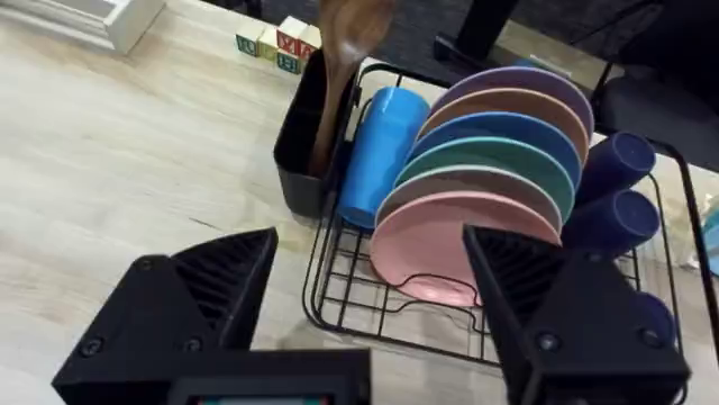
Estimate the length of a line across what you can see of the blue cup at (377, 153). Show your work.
Actual size ≈ 16.2 cm
Edges: (346, 220), (408, 90)
Size in the image = sqrt((408 - 346)^2 + (220 - 90)^2) = 144 px
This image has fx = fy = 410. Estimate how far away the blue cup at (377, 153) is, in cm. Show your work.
Depth = focal length * actual size / size in the image = 410 * 16.2 / 144 = 46.1 cm
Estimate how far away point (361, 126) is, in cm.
46.2
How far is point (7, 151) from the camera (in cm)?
45.5
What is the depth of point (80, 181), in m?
0.453
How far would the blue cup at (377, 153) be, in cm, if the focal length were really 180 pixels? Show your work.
Depth = focal length * actual size / size in the image = 180 * 16.2 / 144 = 20.2 cm
